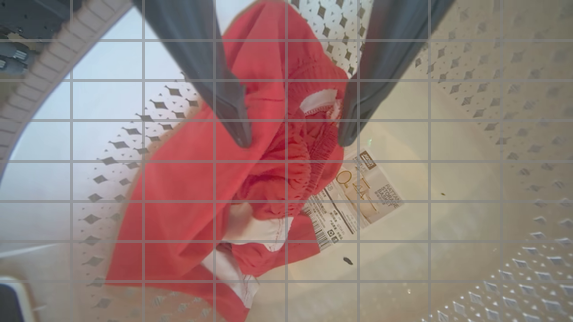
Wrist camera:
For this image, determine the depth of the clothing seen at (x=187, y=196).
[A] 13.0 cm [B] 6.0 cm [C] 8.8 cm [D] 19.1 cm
A
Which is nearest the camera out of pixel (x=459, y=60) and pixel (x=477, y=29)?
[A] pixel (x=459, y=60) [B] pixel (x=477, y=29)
B
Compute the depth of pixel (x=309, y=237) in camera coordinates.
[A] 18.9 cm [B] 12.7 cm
A
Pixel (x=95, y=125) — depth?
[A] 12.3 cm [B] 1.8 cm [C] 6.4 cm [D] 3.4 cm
A
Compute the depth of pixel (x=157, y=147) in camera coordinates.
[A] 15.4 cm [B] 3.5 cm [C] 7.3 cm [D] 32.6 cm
A
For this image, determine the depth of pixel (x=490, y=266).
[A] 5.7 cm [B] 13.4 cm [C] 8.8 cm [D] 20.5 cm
B
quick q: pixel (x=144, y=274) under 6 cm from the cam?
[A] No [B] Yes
A
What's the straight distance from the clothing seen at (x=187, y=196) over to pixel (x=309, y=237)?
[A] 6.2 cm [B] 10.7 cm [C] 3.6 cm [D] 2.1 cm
B
